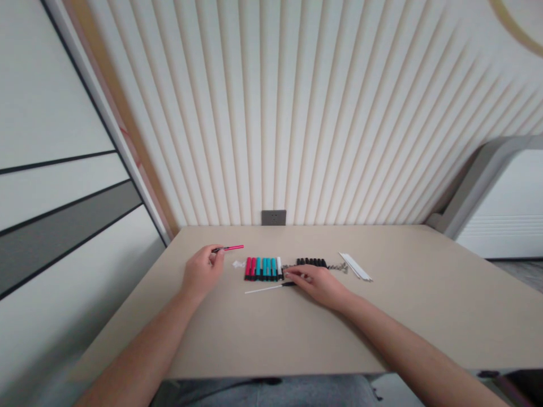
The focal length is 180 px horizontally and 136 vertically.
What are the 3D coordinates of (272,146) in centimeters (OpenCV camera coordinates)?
(0.3, -20.9, 49.1)

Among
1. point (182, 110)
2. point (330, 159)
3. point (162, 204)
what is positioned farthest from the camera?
point (162, 204)

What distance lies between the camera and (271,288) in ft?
1.356

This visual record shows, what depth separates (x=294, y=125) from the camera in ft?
1.513

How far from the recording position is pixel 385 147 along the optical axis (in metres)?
0.516

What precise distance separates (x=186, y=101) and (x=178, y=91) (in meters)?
0.026

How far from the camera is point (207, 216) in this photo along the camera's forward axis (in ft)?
2.100

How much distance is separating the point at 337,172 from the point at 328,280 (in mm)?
396

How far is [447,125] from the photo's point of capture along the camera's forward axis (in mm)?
490

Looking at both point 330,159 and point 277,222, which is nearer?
point 330,159

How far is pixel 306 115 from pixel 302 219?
1.448ft

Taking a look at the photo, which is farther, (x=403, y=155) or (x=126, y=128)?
(x=403, y=155)

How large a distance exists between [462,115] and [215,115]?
0.645 metres

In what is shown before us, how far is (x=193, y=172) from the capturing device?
1.734ft

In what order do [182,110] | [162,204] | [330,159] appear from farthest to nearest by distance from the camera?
[162,204]
[330,159]
[182,110]

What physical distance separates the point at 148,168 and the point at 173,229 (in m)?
0.319

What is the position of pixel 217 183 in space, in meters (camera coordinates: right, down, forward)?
(-0.168, -0.084, 0.557)

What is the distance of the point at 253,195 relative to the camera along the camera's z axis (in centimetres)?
59.7

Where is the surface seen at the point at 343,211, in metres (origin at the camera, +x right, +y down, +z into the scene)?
(0.263, 0.040, 0.666)

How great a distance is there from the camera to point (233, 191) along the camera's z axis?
580 mm

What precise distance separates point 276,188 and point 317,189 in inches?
5.35

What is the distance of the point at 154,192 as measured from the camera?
565mm

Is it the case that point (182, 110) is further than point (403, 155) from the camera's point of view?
No
